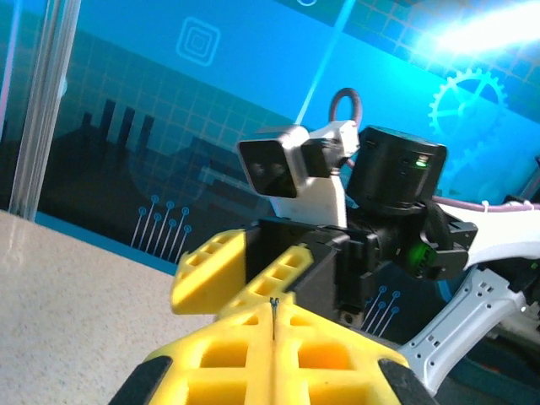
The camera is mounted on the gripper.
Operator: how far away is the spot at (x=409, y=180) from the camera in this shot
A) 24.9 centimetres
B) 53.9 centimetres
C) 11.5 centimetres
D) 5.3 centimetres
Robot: A
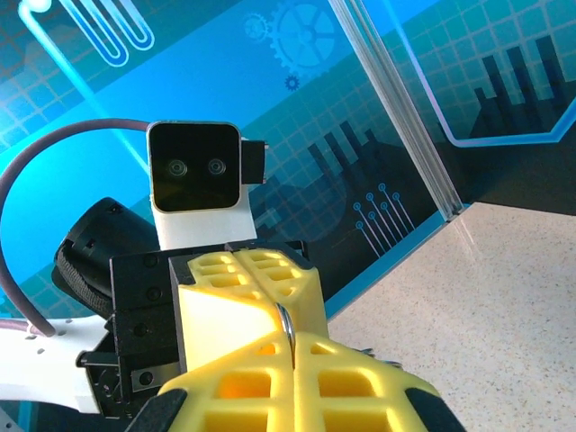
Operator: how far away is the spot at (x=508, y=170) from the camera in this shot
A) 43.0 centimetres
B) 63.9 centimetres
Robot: B
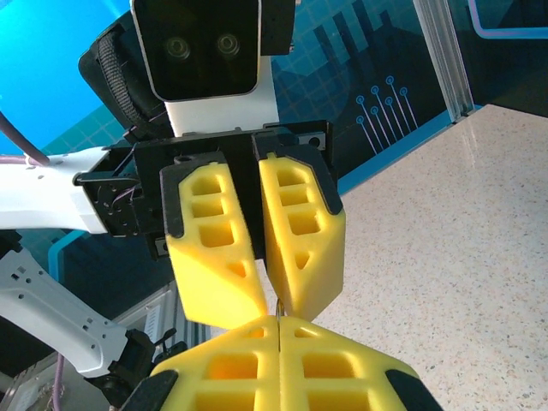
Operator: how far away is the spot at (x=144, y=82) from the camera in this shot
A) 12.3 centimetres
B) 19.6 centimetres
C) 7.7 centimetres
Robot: B
